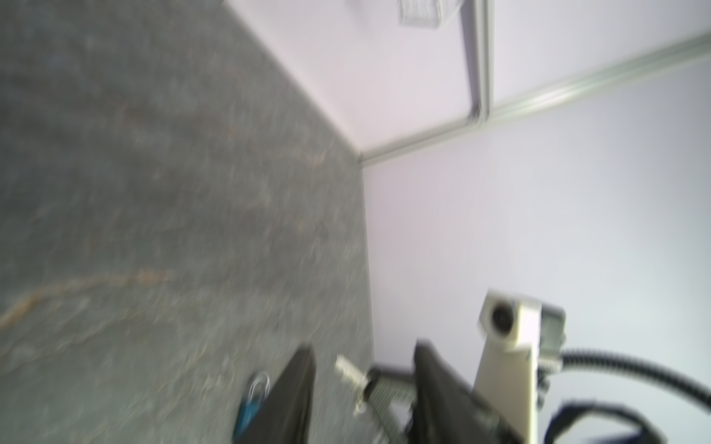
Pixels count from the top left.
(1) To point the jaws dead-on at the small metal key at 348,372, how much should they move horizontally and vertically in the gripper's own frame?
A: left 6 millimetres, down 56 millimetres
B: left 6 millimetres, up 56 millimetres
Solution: A
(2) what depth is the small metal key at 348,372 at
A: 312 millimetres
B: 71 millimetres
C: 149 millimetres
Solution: C
